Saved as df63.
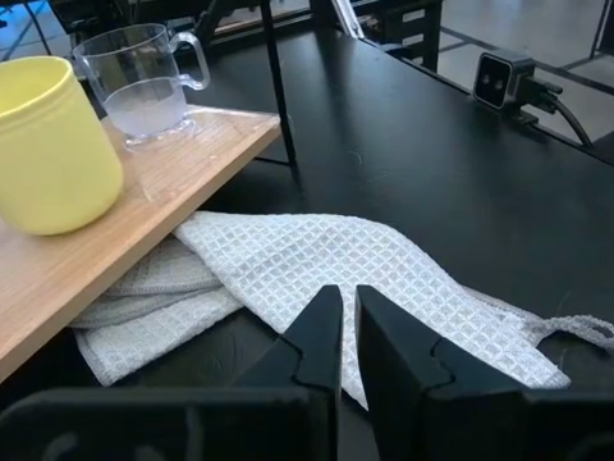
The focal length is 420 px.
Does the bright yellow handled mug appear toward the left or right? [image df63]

Left

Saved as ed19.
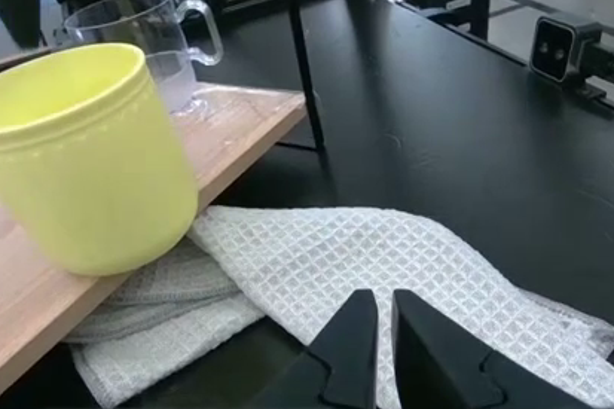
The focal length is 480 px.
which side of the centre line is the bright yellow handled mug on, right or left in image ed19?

Left

